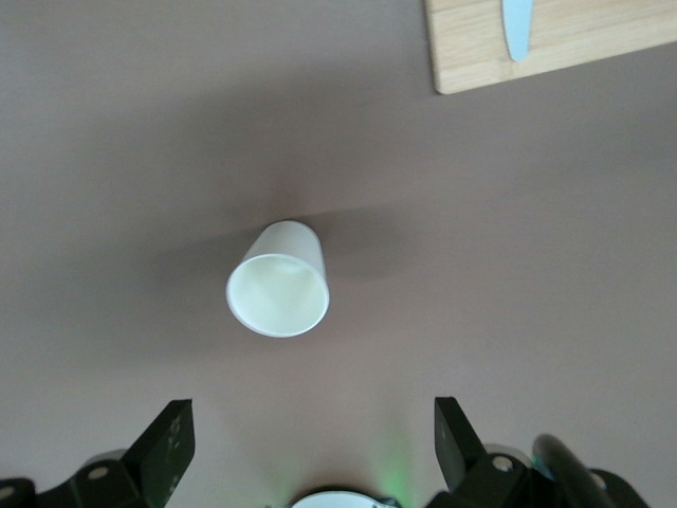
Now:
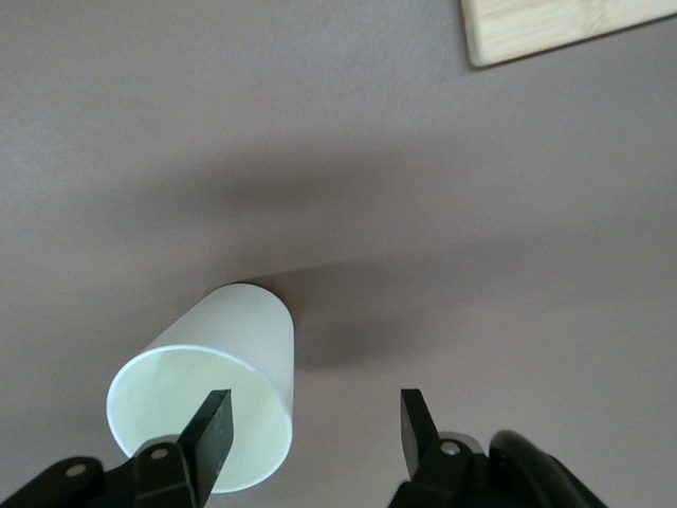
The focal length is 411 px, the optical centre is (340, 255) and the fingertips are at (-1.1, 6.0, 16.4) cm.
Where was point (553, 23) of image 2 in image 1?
[483, 74]
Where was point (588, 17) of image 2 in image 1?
[502, 71]
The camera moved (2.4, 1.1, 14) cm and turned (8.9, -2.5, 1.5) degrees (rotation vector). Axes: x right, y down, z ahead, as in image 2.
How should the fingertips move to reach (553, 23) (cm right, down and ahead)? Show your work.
In image 1: (483, 74)
Lens distortion: small
Without the rotation = (483, 74) rotated by (-8.9, 2.5, -1.5) degrees = (491, 140)
Parallax in y = 140 - 23 = 117 px
Pixels from centre = 140 - 255 = -115 px
Depth = (focal length * move down - pixels from centre * move ahead) / parallax = (411 * 1.1 - (-115) * 14) / 117 = (452.1 - (-1610)) / 117 = 2062.1 / 117 = 17.6 cm
Right of the camera ~ 9.2 cm
Down from the camera ~ -10.1 cm
Offset = (right, down, depth) - fingertips = (9.2, -10.1, 17.6) - (-1.1, 6.0, 16.4) = (10.3, -16.1, 1.2) cm
Between the fingers? no
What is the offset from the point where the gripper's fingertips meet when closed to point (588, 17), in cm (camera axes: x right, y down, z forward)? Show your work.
In image 1: (502, 71)
Lens distortion: small
Without the rotation = (502, 71) rotated by (-8.9, 2.5, -1.5) degrees = (509, 137)
Parallax in y = 137 - 17 = 120 px
Pixels from centre = 137 - 255 = -118 px
Depth = (focal length * move down - pixels from centre * move ahead) / parallax = (411 * 1.1 - (-118) * 14) / 120 = (452.1 - (-1652)) / 120 = 2104.1 / 120 = 17.5 cm
Right of the camera ~ 10.7 cm
Down from the camera ~ -10.3 cm
Offset = (right, down, depth) - fingertips = (10.7, -10.3, 17.5) - (-1.1, 6.0, 16.4) = (11.8, -16.3, 1.1) cm
Between the fingers? no
